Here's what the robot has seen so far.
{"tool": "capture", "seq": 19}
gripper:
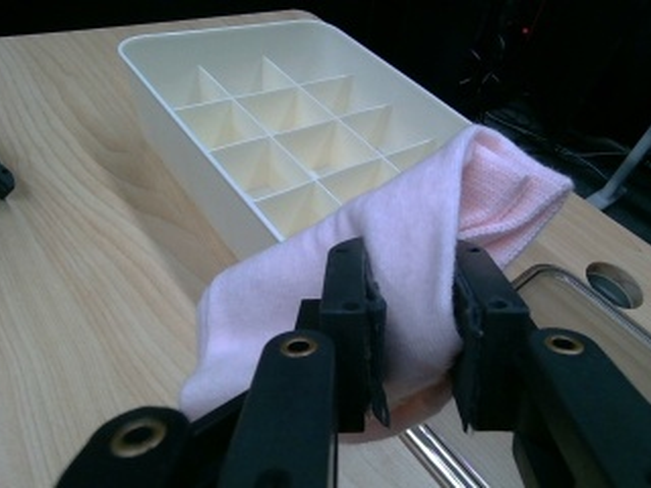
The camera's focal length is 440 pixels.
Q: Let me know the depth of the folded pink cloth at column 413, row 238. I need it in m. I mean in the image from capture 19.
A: about 0.087m
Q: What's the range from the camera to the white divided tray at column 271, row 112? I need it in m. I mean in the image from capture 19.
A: about 0.392m
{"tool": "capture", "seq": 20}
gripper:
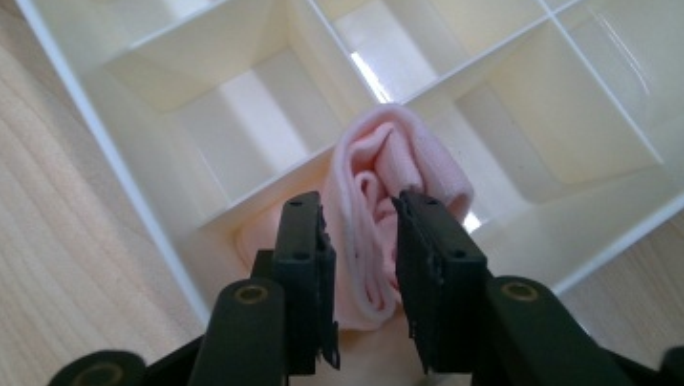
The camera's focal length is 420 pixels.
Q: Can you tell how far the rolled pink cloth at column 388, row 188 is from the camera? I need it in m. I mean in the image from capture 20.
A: about 0.103m
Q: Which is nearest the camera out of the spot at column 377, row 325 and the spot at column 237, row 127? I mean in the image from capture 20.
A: the spot at column 377, row 325
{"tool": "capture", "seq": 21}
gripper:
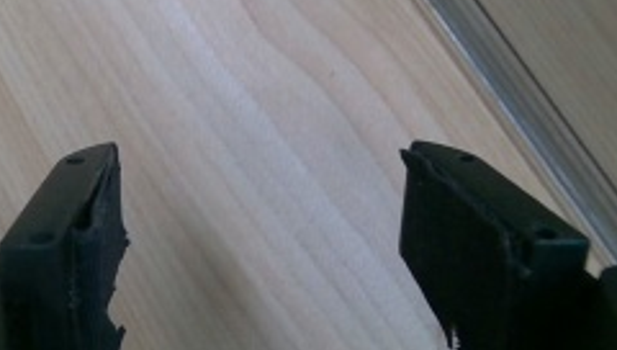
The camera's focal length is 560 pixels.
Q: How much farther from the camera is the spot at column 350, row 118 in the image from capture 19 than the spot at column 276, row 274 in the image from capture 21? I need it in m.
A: 0.226m
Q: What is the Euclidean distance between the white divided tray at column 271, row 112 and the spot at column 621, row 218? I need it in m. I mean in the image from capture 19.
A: about 1.575m
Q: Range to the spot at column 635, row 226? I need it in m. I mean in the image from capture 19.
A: about 1.482m
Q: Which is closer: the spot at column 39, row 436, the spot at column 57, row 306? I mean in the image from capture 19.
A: the spot at column 39, row 436
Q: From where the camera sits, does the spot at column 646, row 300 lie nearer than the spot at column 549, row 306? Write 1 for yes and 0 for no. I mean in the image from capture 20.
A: 0
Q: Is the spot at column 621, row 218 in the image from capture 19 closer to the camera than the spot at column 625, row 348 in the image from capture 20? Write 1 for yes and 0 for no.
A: 0
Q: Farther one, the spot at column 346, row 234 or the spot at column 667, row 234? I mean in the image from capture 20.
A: the spot at column 667, row 234
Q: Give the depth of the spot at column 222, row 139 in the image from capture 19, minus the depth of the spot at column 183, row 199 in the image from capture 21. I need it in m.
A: 0.235m
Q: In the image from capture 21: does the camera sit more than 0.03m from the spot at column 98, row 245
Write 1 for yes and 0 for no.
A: 1
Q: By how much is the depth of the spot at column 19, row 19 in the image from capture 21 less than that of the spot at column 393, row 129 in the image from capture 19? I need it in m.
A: 0.262m
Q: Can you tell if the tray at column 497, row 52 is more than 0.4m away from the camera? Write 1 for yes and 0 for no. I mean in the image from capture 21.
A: 0
